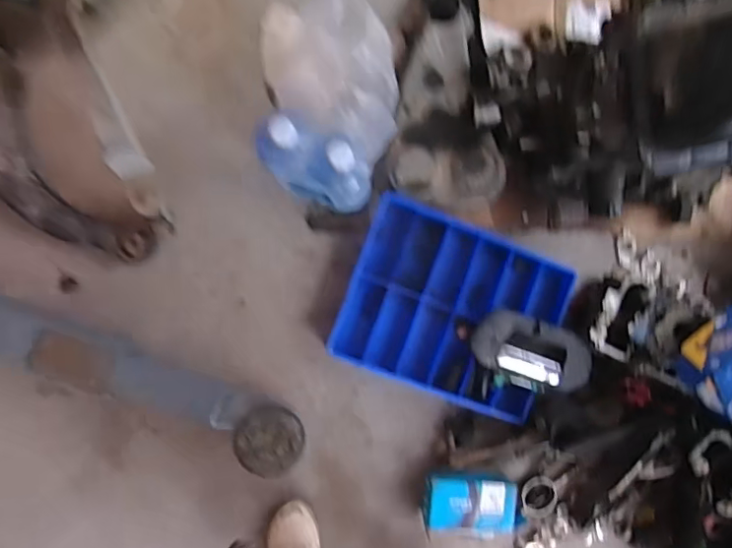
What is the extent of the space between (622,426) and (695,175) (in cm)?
54.7

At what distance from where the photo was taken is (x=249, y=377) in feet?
3.830

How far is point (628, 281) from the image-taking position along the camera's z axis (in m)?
1.133

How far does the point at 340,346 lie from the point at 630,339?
0.589 metres

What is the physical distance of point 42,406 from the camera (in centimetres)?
115.4

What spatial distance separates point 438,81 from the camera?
1.202 m

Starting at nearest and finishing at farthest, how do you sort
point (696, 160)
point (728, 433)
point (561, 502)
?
1. point (696, 160)
2. point (728, 433)
3. point (561, 502)

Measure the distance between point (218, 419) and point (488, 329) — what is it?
0.547 m

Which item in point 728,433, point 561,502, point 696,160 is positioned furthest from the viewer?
point 561,502

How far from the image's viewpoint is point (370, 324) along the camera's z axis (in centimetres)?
116.9

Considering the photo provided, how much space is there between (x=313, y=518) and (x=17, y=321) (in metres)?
0.667

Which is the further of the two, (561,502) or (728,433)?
(561,502)

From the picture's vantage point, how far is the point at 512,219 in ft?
4.122

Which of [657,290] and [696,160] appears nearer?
[696,160]

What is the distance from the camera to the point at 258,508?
1.140 m

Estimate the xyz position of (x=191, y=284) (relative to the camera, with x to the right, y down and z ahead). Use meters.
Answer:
(-0.338, 0.029, 1.172)

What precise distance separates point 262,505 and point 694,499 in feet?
2.950

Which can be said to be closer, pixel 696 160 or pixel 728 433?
pixel 696 160

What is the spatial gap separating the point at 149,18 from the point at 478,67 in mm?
668

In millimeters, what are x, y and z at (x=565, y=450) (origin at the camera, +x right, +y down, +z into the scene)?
(447, 395, 1196)

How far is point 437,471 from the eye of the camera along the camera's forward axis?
1202 mm

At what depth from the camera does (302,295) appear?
1196 mm

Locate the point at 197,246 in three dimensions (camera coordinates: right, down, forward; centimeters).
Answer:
(-32.4, -4.7, 116.9)
